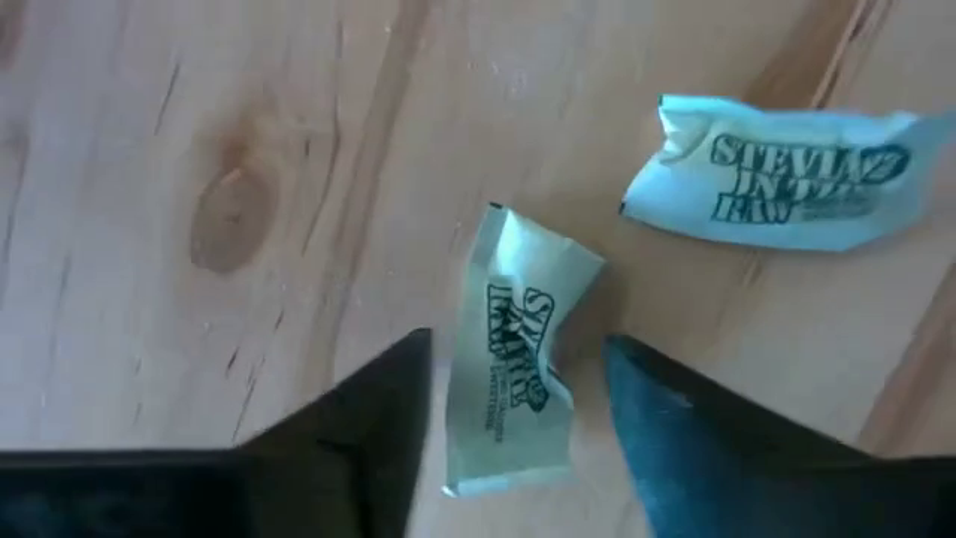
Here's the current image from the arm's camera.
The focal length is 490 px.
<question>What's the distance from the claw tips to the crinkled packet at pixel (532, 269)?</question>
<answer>25mm</answer>
